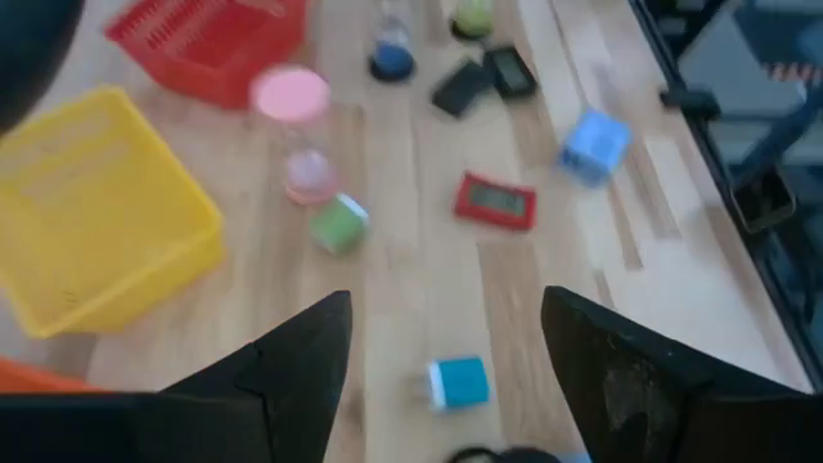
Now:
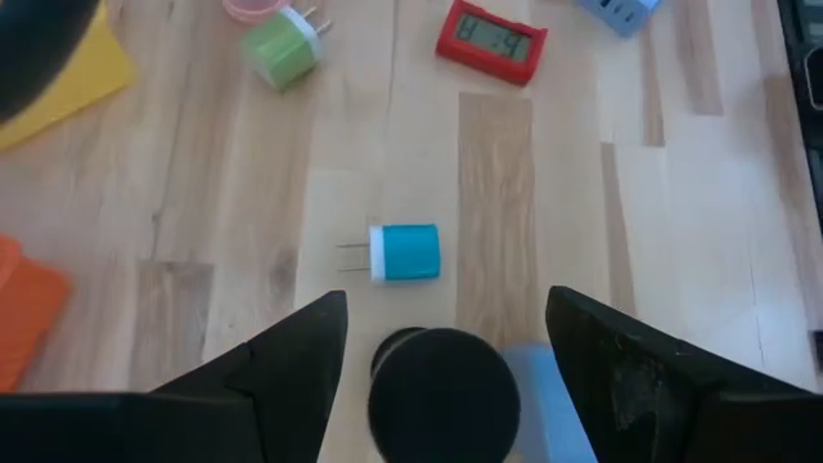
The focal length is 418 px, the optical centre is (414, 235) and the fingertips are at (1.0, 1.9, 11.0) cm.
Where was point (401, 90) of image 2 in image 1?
[431, 246]
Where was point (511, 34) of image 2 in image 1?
[509, 194]
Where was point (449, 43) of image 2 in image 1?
[465, 206]
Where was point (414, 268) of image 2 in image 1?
[468, 395]
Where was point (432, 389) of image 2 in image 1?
out of view
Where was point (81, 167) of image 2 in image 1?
[183, 331]
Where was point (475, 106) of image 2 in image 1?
[490, 252]
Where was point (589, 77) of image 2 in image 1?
[573, 220]
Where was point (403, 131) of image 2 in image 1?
[437, 279]
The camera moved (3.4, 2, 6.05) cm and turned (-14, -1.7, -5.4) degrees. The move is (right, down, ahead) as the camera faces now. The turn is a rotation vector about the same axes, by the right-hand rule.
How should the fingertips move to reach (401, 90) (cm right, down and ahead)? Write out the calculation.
In image 1: (431, 246)
Lens distortion: small
Without the rotation = (431, 246) rotated by (14, 1.7, 5.4) degrees = (448, 145)
Shift in y = 145 − 90 = 55 px
Pixels from centre = 145 − 235 = -90 px
Depth = (focal length × move down − pixels from centre × move ahead) ÷ shift = (418 × 2 − (-90) × 6.05) ÷ 55 = (836 − (-544.5)) ÷ 55 = 1380.5 ÷ 55 = 25.1 cm
Right of the camera = (x − centre x) × depth ÷ focal length = (401 − 414) × 25.1 ÷ 418 = -0.8 cm
Down from the camera = (y − centre y) × depth ÷ focal length = (90 − 235) × 25.1 ÷ 418 = -8.7 cm
From the fingertips = (right, down, depth) − fingertips = (-0.8, -8.7, 25.1) − (1.0, 1.9, 11.0) = (-1.8, -10.6, 14.1) cm
Between the fingers? no
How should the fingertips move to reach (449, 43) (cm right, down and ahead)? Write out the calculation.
In image 1: (465, 206)
Lens distortion: small
Without the rotation = (465, 206) rotated by (14, 1.7, 5.4) degrees = (488, 105)
Shift in y = 105 − 43 = 62 px
Pixels from centre = 105 − 235 = -130 px
Depth = (focal length × move down − pixels from centre × move ahead) ÷ shift = (418 × 2 − (-130) × 6.05) ÷ 62 = (836 − (-786.5)) ÷ 62 = 1622.5 ÷ 62 = 26.2 cm
Right of the camera = (x − centre x) × depth ÷ focal length = (449 − 414) × 26.2 ÷ 418 = 2.2 cm
Down from the camera = (y − centre y) × depth ÷ focal length = (43 − 235) × 26.2 ÷ 418 = -12.0 cm
From the fingertips = (right, down, depth) − fingertips = (2.2, -12.0, 26.2) − (1.0, 1.9, 11.0) = (1.2, -13.9, 15.2) cm
Between the fingers? no
